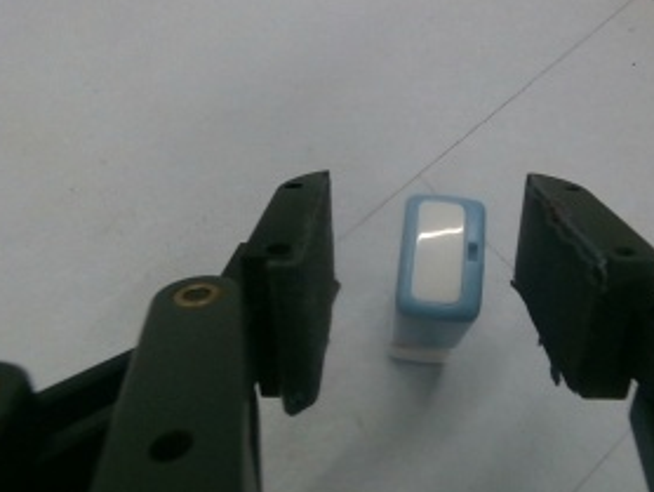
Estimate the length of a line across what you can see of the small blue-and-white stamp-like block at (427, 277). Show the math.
Physical span ~ 1.4 cm
Endpoints: (397, 275), (482, 283)
Apparent span = sqrt((482 - 397)**2 + (283 - 275)**2) = 85 px
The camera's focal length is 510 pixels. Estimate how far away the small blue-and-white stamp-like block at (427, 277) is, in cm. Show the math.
Distance from the camera = focal length * physical span / apparent span = 510 * 1.4 / 85 = 8.4 cm
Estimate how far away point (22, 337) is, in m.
0.138
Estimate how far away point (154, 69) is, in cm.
16.7
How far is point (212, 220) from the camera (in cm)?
15.0
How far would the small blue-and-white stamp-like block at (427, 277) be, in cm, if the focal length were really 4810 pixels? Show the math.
Distance from the camera = focal length * physical span / apparent span = 4810 * 1.4 / 85 = 79.2 cm
